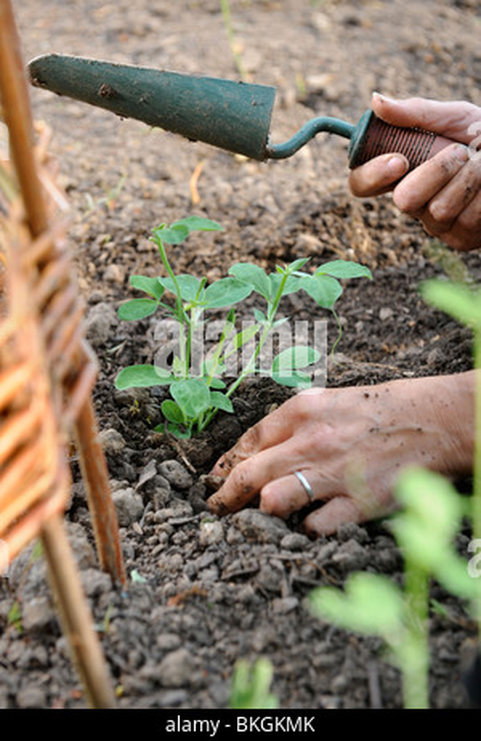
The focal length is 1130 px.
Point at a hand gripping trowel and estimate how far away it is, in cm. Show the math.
Pixel: (218, 109)
Opposite edges: (29, 71), (433, 154)
Apparent size = sqrt((433 - 29)^2 + (154 - 71)^2) = 412 px
Physical size: about 25.3 cm
Depth = focal length * physical size / apparent size = 1130 * 25.3 / 412 = 69.4 cm
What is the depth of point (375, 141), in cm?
72.9
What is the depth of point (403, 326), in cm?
81.8
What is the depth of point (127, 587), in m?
0.576
